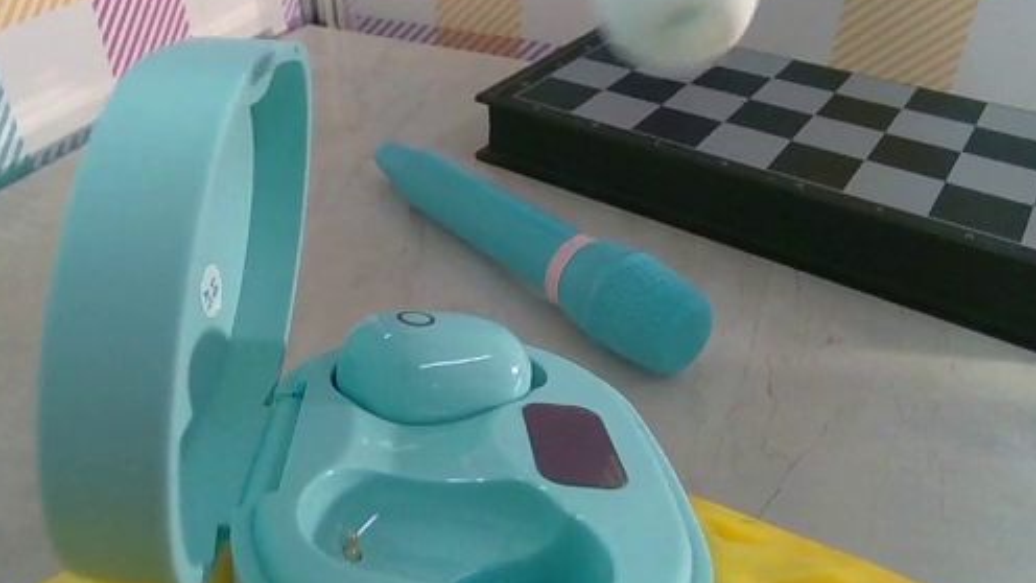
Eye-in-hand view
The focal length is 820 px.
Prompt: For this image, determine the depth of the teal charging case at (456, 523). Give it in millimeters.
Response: 69 mm.

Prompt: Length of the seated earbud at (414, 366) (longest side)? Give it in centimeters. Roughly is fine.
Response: 2 cm.

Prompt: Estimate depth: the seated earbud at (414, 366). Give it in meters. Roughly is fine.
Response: 0.08 m.

